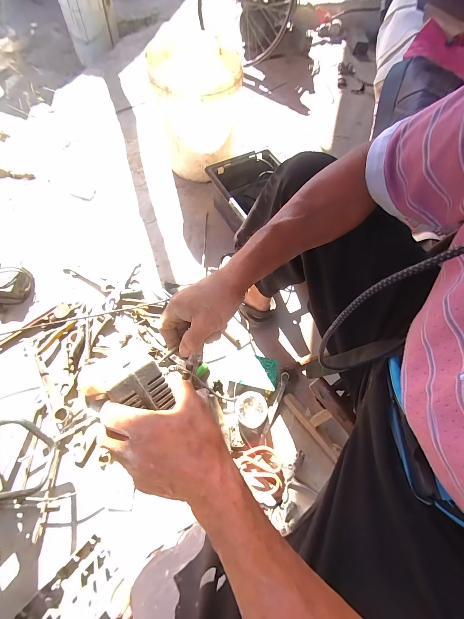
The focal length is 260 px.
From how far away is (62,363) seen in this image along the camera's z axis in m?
0.745

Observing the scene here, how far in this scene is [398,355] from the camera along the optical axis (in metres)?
0.341

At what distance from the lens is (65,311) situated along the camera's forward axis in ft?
2.613

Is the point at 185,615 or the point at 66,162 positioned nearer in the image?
the point at 185,615

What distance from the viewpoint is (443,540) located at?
27.0 centimetres

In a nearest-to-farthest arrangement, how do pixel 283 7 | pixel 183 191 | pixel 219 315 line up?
pixel 219 315 → pixel 183 191 → pixel 283 7

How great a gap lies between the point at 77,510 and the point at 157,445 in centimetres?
60.0

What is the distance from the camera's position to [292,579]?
206 millimetres

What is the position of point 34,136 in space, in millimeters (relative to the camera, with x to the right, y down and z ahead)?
(-897, -786, 1183)

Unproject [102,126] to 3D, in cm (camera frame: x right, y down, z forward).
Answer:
(-59.3, -84.0, 119.5)

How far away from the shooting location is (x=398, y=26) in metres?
1.198

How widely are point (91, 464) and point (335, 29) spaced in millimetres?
2806

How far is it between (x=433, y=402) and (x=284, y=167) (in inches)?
15.77

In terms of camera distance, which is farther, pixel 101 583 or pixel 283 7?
pixel 283 7

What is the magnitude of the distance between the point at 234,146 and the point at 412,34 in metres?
0.875

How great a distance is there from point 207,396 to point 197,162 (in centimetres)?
85.1

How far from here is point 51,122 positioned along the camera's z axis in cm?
123.0

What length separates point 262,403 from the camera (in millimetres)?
698

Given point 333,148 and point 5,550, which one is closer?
point 5,550

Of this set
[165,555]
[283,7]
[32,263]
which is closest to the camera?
[165,555]

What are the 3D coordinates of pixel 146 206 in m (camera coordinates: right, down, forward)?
(-0.334, -0.402, 1.013)

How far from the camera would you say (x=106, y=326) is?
795mm

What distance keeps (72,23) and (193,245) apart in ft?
5.038
